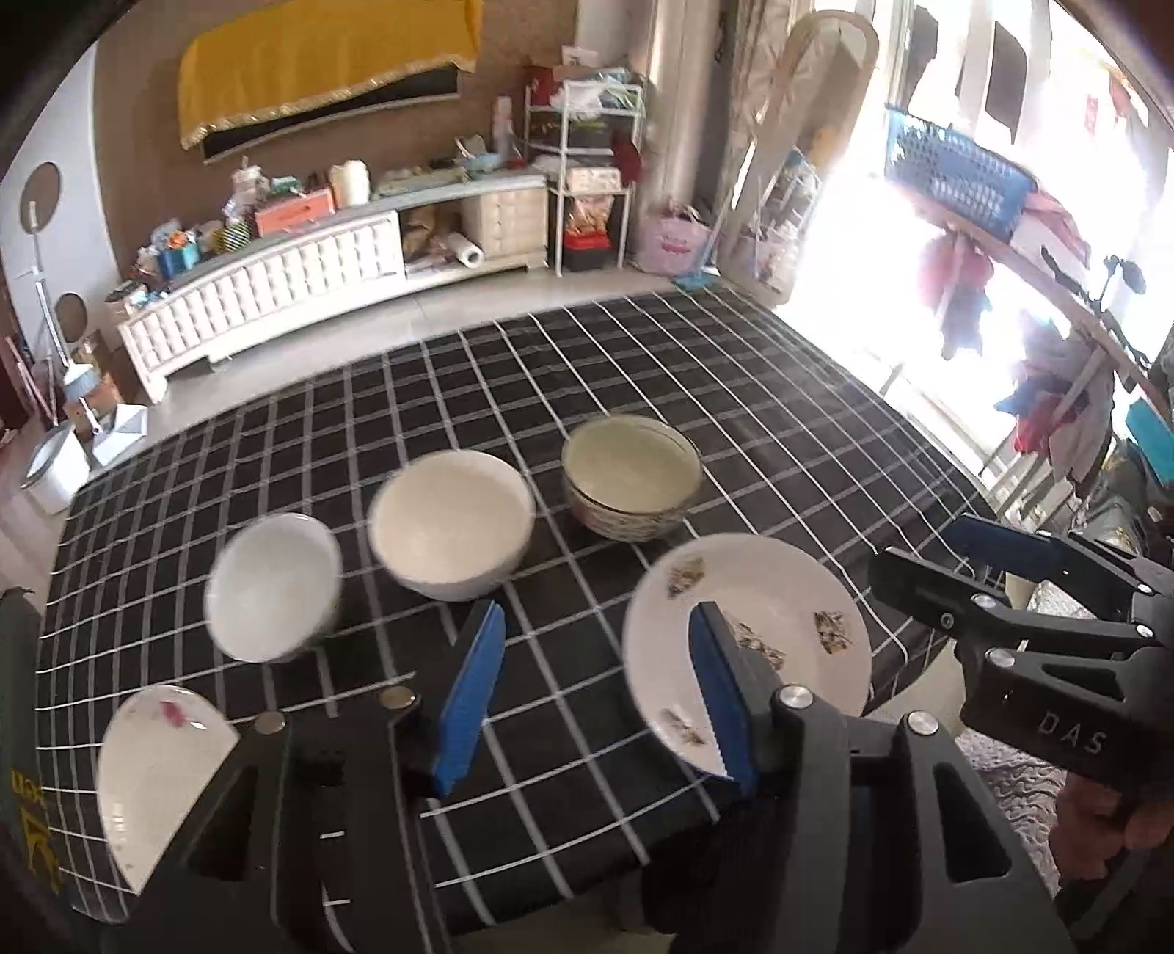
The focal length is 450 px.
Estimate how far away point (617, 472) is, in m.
0.343
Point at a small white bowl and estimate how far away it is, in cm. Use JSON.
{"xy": [272, 588], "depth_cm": 26.6}
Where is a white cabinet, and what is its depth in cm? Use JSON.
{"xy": [294, 292], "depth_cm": 119.9}
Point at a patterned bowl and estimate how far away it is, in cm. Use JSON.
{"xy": [629, 477], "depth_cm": 34.2}
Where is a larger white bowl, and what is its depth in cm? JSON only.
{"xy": [451, 523], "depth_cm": 32.3}
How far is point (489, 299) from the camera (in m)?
1.498
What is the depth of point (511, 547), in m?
0.271
